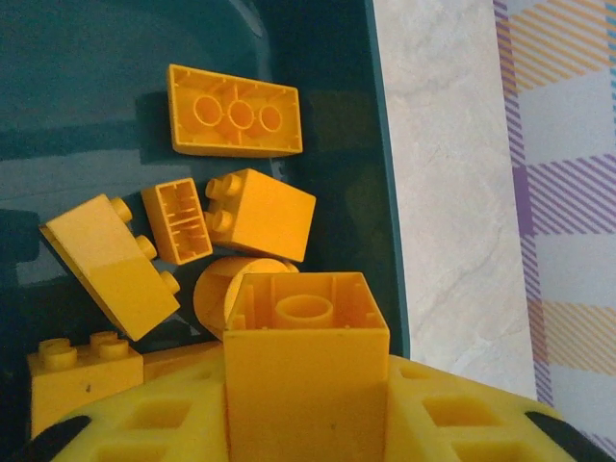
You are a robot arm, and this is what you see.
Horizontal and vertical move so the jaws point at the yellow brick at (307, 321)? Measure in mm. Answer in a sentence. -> The alignment correction needed for the yellow brick at (307, 321) in the gripper frame is 0 millimetres to the right and 21 millimetres up.
